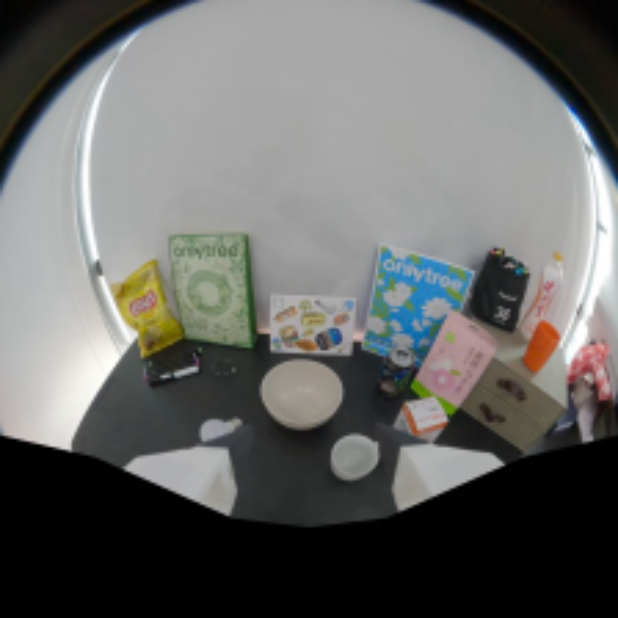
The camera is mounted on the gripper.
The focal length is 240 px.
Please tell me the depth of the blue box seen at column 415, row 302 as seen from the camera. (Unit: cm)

48.6 centimeters from the camera.

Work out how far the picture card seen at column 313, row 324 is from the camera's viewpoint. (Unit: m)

Roughly 0.589 meters.

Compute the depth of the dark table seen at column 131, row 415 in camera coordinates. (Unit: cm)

Around 39.2 centimeters.

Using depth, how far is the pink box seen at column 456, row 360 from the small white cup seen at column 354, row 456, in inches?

10.9 inches or so.

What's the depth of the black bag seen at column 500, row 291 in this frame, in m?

It's about 0.399 meters away.

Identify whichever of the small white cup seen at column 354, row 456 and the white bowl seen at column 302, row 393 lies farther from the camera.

That's the white bowl.

